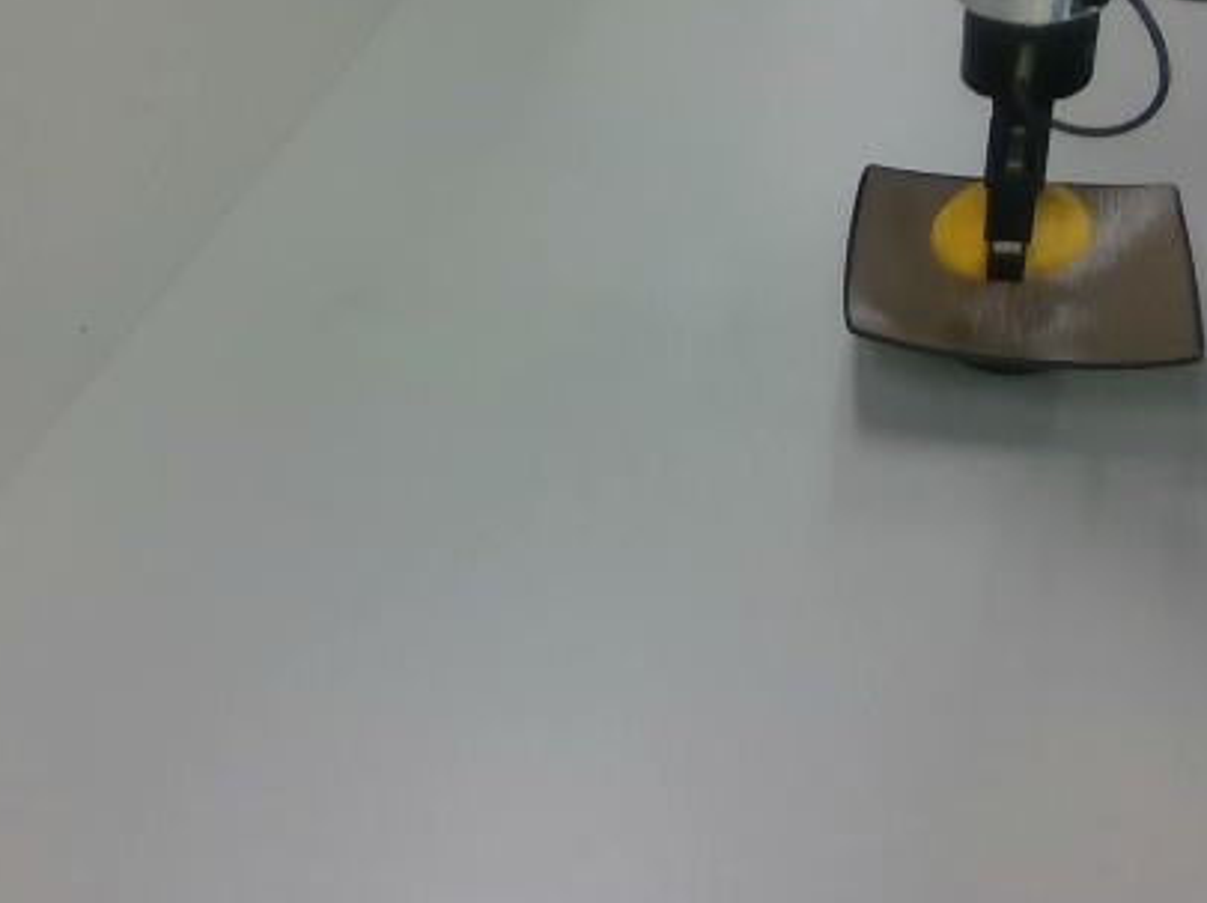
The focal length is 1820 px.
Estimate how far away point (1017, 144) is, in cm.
106.2
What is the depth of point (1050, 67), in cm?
104.2
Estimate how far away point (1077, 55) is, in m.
1.04
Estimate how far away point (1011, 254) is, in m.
1.11
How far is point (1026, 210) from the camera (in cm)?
106.9
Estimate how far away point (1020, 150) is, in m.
1.06
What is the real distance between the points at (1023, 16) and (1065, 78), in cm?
5.4
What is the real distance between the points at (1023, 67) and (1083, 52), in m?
0.04
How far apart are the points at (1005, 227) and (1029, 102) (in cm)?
7.7
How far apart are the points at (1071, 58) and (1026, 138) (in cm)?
5.3
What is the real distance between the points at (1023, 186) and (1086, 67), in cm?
7.7
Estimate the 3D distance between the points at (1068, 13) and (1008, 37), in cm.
3.5
